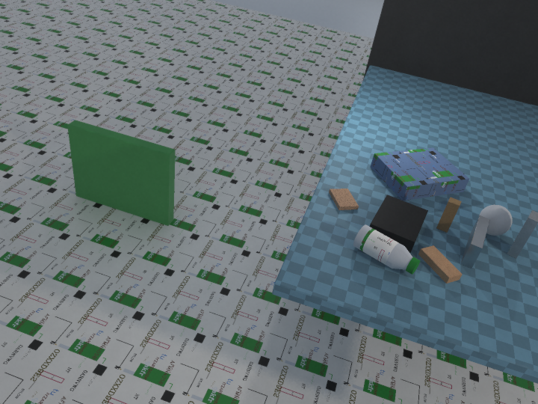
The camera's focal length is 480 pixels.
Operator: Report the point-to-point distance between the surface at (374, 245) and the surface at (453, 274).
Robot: 6.2 in
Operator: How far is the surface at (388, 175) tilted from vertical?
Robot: 0°
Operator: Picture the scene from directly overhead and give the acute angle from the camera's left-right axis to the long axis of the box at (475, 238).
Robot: 62°
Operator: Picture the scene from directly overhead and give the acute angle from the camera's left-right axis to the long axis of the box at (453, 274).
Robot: 65°
